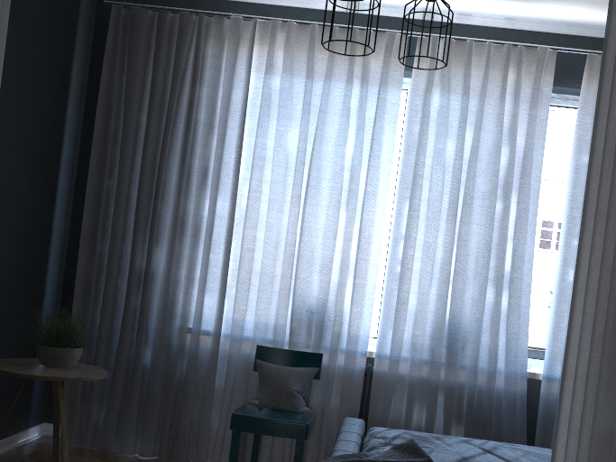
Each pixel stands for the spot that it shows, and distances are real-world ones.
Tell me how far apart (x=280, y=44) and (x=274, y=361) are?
1938 mm

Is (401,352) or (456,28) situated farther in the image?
(456,28)

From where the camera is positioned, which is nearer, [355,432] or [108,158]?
[355,432]

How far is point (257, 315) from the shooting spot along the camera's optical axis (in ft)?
16.0

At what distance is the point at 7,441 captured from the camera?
4.73 metres

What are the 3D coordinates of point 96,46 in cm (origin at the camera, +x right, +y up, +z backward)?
(-137, 120, -536)

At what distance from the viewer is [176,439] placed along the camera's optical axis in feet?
16.1

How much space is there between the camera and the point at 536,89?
477cm

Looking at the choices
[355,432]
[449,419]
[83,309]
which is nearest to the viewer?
[355,432]

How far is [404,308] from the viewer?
477 centimetres

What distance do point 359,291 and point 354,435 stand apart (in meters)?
1.36

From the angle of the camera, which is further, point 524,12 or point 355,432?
point 524,12

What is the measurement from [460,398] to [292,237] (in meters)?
1.40

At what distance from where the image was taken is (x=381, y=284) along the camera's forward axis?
207 inches

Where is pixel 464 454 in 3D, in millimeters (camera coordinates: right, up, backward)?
(628, -897, -3149)

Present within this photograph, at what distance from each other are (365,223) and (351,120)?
64 cm

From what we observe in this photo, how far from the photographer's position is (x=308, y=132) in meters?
4.92

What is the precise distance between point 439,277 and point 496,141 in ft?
2.89

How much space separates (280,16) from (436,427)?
277 cm

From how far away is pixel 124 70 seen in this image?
5.14m

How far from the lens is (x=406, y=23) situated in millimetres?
5147

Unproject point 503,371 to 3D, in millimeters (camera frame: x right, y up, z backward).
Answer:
(1172, -838, -4706)

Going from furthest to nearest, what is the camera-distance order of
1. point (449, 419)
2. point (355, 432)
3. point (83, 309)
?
point (83, 309)
point (449, 419)
point (355, 432)
